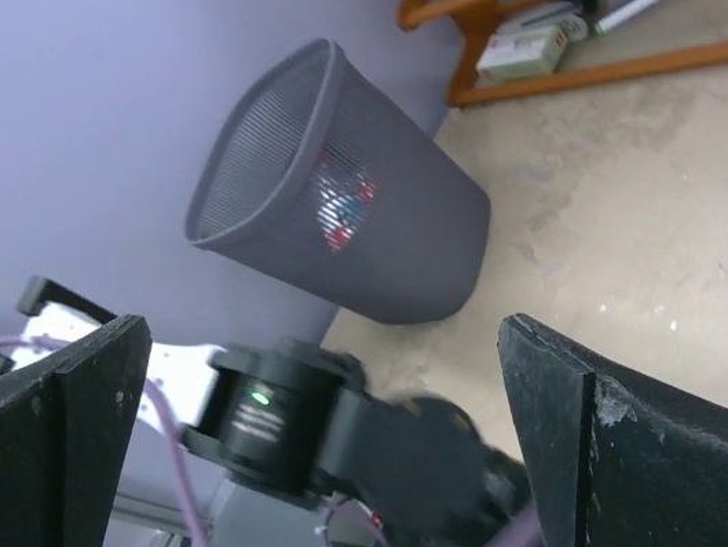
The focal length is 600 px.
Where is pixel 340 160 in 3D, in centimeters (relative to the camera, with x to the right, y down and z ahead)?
(-2.4, -11.3, 59.5)

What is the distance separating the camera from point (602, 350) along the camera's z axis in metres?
0.585

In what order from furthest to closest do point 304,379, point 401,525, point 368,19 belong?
1. point 368,19
2. point 304,379
3. point 401,525

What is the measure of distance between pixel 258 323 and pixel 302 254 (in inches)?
12.30

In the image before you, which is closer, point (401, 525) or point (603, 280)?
point (401, 525)

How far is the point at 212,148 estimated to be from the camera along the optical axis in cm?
76.0

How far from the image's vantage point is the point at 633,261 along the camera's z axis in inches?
23.69

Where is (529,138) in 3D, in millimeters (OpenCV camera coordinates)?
(215, -177, 788)

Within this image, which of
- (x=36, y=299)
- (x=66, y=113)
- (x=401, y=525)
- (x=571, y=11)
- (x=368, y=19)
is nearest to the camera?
(x=401, y=525)

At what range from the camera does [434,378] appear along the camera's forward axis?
0.730 meters

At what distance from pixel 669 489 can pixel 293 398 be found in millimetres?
252

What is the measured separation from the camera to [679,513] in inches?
3.05

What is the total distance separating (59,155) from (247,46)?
11.37 inches

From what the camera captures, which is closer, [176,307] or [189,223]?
[189,223]

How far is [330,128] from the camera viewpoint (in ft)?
1.922

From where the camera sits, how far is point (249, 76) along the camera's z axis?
82.0 centimetres

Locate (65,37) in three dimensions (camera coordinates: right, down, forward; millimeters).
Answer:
(-359, -283, 685)

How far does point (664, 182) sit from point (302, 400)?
0.478 meters

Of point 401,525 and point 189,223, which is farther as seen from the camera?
point 189,223

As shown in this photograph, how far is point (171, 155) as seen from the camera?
78.6 centimetres

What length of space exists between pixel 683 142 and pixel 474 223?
239mm

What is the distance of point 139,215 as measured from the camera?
0.782 metres

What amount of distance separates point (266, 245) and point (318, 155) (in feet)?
0.368
